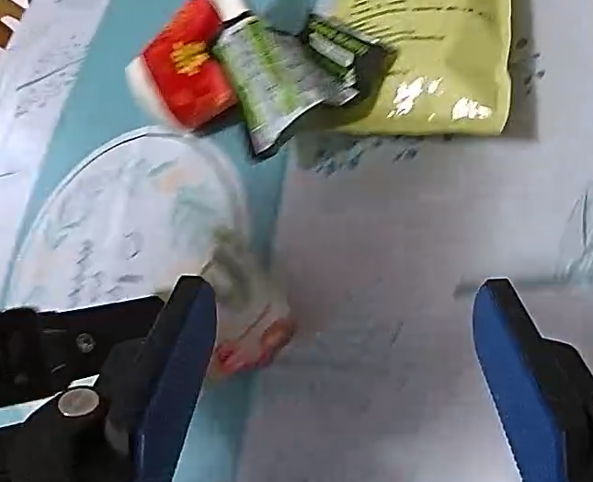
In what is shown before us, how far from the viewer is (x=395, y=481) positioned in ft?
0.649

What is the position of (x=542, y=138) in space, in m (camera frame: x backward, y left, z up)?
(-0.216, -0.102, 0.041)

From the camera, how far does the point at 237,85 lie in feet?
0.855

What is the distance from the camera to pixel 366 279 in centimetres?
23.5

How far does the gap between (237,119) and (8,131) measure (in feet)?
0.905

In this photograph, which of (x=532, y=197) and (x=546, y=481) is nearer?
(x=546, y=481)

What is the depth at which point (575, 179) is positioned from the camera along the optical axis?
0.203 m

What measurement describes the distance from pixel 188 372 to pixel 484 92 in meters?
0.170

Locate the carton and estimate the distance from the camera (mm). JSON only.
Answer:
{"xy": [248, 296], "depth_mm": 246}

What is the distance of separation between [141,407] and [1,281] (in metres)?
0.347

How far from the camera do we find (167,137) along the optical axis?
0.335 metres

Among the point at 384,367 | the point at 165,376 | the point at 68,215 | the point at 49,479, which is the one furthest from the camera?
the point at 68,215

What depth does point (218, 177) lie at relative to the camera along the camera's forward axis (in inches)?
11.83

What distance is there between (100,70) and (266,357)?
28.5cm

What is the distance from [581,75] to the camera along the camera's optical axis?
0.216 meters

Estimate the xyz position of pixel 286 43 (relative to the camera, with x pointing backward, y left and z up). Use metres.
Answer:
(-0.258, 0.006, 0.094)

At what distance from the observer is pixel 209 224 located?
29.1 centimetres

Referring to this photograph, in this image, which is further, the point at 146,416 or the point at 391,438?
the point at 391,438
